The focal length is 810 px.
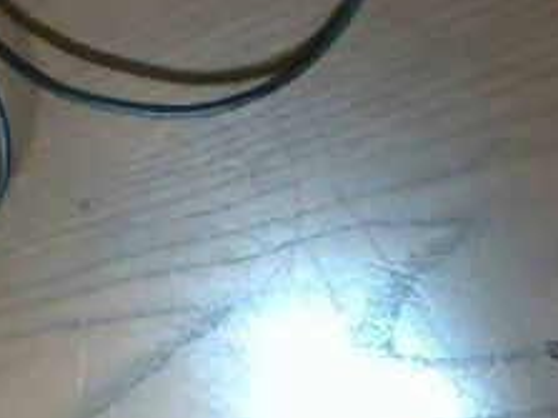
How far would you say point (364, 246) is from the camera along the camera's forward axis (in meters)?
0.281

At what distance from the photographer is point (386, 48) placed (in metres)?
0.260

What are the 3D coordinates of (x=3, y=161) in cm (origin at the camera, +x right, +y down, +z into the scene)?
(-10.0, -1.7, 28.5)

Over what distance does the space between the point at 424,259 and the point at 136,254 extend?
10.0 cm

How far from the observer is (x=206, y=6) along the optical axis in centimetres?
26.2

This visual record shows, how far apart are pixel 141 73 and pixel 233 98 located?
0.033 metres

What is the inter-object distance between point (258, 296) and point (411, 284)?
0.171 ft

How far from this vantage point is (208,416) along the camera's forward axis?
0.308 metres

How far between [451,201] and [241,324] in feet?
0.278

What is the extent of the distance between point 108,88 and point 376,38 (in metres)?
0.091

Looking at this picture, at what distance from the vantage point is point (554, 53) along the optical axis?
0.838 feet

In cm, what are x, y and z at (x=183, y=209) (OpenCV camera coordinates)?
(-3.4, 0.0, 28.4)

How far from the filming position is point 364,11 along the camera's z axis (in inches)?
10.14

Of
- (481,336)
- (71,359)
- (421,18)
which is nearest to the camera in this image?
(421,18)

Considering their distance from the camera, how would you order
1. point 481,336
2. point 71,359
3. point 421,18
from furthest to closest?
point 71,359, point 481,336, point 421,18

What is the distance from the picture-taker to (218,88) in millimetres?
270

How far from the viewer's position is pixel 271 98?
26.9 cm

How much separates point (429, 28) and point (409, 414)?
13.4cm

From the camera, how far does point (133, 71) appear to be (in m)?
0.271

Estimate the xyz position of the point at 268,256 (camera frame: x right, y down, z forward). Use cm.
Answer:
(-0.4, 1.6, 28.6)

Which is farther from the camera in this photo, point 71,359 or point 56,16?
point 71,359

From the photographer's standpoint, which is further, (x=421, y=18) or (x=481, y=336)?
(x=481, y=336)

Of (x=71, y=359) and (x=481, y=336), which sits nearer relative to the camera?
(x=481, y=336)
